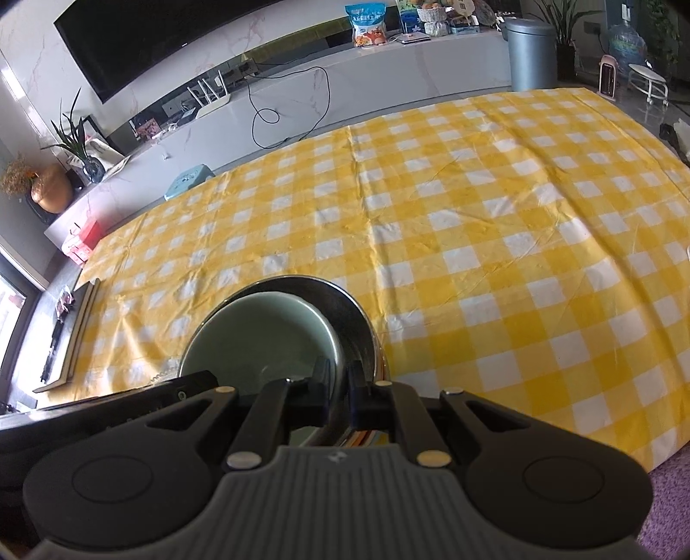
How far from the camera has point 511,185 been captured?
0.312 metres

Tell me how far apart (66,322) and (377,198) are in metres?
0.549

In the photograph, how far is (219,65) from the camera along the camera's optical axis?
127.2 centimetres

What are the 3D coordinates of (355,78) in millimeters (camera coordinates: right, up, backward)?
(71, 950, -1220)

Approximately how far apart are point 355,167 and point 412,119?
0.150 m

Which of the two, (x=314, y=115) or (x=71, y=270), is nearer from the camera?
(x=314, y=115)

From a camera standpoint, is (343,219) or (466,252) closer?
(466,252)

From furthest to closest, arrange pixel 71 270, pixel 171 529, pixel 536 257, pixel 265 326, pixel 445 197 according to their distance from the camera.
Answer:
pixel 71 270 → pixel 445 197 → pixel 536 257 → pixel 265 326 → pixel 171 529

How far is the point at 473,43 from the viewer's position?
1073 mm

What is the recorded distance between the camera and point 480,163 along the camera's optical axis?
0.348 meters

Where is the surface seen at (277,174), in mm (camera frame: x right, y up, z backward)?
(-94, 178, -465)

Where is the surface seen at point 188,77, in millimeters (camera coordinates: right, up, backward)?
(-795, 1119, -1284)

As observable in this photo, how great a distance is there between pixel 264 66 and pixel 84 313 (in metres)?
1.494

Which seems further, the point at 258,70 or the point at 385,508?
the point at 258,70

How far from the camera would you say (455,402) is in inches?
3.25

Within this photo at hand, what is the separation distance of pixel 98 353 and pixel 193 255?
0.208 m

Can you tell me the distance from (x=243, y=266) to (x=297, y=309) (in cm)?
23.4

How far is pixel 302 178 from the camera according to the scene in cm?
43.4

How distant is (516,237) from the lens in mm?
271

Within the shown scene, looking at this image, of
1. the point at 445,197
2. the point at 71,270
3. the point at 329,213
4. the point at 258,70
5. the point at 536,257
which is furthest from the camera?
the point at 71,270

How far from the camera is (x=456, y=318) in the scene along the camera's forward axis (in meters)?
0.247

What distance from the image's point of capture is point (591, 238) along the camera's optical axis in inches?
9.35

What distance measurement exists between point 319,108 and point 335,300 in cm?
143.7
